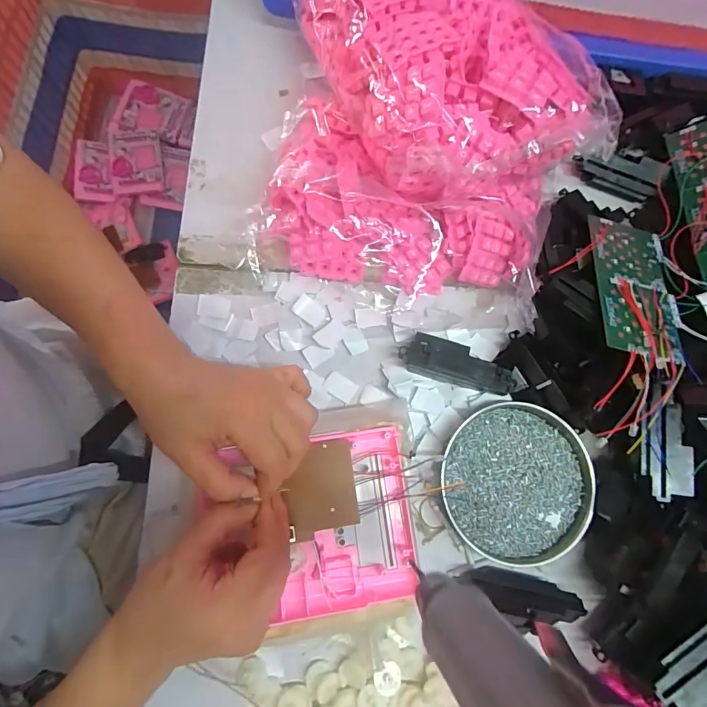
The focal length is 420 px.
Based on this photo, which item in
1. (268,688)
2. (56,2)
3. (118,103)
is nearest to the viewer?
(268,688)

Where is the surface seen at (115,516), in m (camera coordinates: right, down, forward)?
(-0.237, 0.162, 0.423)

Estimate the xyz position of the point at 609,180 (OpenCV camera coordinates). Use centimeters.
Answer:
(26.9, -18.2, 44.6)

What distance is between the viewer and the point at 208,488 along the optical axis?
0.912ft

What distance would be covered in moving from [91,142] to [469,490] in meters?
1.281

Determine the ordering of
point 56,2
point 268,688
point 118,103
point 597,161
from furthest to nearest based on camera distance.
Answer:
1. point 118,103
2. point 56,2
3. point 597,161
4. point 268,688

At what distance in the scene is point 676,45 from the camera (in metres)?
0.463

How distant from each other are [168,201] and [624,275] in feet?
3.593

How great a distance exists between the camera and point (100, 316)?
0.951 ft

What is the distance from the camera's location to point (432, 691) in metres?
0.344

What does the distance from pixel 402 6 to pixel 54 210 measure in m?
0.322

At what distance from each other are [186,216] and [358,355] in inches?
8.62

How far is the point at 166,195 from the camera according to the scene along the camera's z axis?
112.3 cm

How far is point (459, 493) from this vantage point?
14.95 inches

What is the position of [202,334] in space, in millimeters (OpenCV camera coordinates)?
(-142, -18, 400)

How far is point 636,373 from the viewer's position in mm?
355

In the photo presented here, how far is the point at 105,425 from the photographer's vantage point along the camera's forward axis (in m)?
0.424

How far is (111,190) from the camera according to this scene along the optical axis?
3.631ft

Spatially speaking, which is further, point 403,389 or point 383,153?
point 403,389

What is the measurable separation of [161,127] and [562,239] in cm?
111.3

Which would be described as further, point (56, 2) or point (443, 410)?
point (56, 2)

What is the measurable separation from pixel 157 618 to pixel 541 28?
0.532 m
